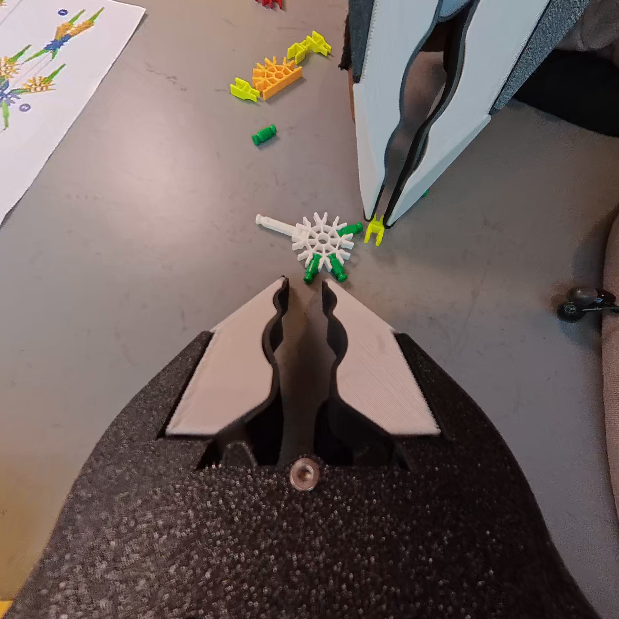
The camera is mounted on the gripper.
Say whether the point at column 427, row 357 sits closer to the lens than the orange plastic half-wheel connector at column 276, row 78 does. True or false? True.
What depth would a depth sensor at the camera report for the white printed paper sheet at column 50, row 100? Reply in plain English. From the lens, the white printed paper sheet at column 50, row 100 is about 17.4 centimetres away.
What's the depth of the point at column 588, row 282 in this frame? Reply in plain English. From the viewpoint of this photo, the point at column 588, row 282 is 17.2 centimetres away.
Tell me which of the point at column 446, row 289 and the point at column 397, row 448 sits nearer to the lens. Reply in plain English. Comparing the point at column 446, row 289 with the point at column 397, row 448, the nearer to the camera is the point at column 397, row 448.
What's the range from the camera to the point at column 268, row 404? Reply in plain English. The point at column 268, row 404 has a depth from the camera of 7.0 centimetres.
Work out how much farther the point at column 326, row 103 lies from the camera than the point at column 62, row 394 does. Reply in plain English. Measured from the camera, the point at column 326, row 103 sits behind the point at column 62, row 394 by 6.1 centimetres.
